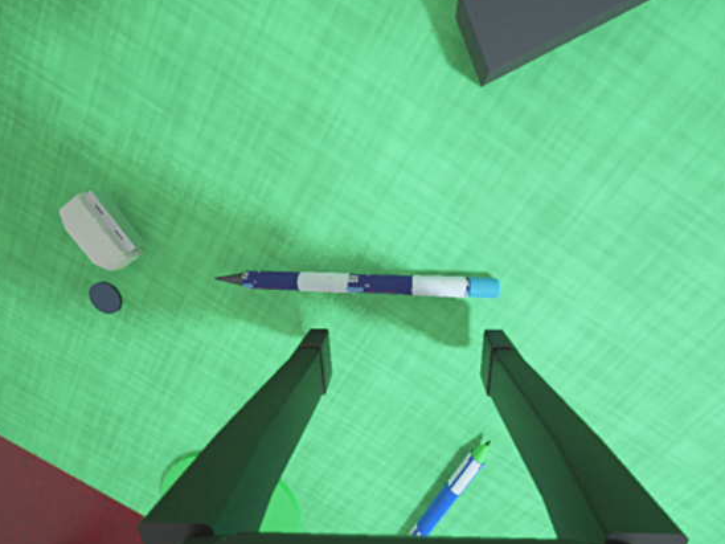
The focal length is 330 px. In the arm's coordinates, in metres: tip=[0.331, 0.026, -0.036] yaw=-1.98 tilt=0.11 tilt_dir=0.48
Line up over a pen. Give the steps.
Pen: pixel (367, 283)
Spot straight below the gripper: (409, 331)
Offset right in the image ≈ -0.021 m
Offset up in the image ≈ 0.030 m
Image right, in the arm's axes = (cos(yaw), sin(yaw)) = (cos(-1.98), sin(-1.98)) = (-0.398, -0.917)
Image up, in the arm's axes = (-sin(yaw), cos(yaw)) = (0.917, -0.398)
Move = offset right × image right + offset up × image up = -0.021 × (-0.398, -0.917) + 0.030 × (0.917, -0.398) = (0.036, 0.007) m
New position = tip + move = (0.331, 0.026) + (0.036, 0.007) = (0.367, 0.033) m
Length of the move = √(0.036² + 0.007²) = 0.037 m
Lined up to begin with (within 0.02 m)? 0.037 ≥ 0.02, so no
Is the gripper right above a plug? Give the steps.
Plug: pixel (101, 229)
Spot straight below the gripper: (409, 331)
Offset right in the image ≈ -0.157 m
Offset up in the image ≈ 0.056 m
Image right, in the arm's axes = (cos(yaw), sin(yaw)) = (cos(-1.98), sin(-1.98)) = (-0.398, -0.917)
Image up, in the arm's axes = (-sin(yaw), cos(yaw)) = (0.917, -0.398)
Move = offset right × image right + offset up × image up = -0.157 × (-0.398, -0.917) + 0.056 × (0.917, -0.398) = (0.114, 0.122) m
New position = tip + move = (0.331, 0.026) + (0.114, 0.122) = (0.445, 0.148) m
Length of the move = √(0.114² + 0.122²) = 0.167 m
Lined up (within 0.02 m)? 0.167 ≥ 0.02, so no
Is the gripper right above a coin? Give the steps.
Coin: pixel (105, 297)
Spot straight below the gripper: (409, 331)
Offset right in the image ≈ -0.177 m
Offset up in the image ≈ 0.015 m
Image right, in the arm's axes = (cos(yaw), sin(yaw)) = (cos(-1.98), sin(-1.98)) = (-0.398, -0.917)
Image up, in the arm's axes = (-sin(yaw), cos(yaw)) = (0.917, -0.398)
Move = offset right × image right + offset up × image up = -0.177 × (-0.398, -0.917) + 0.015 × (0.917, -0.398) = (0.084, 0.156) m
New position = tip + move = (0.331, 0.026) + (0.084, 0.156) = (0.415, 0.182) m
Length of the move = √(0.084² + 0.156²) = 0.177 m
Lined up (within 0.02 m)? 0.177 ≥ 0.02, so no
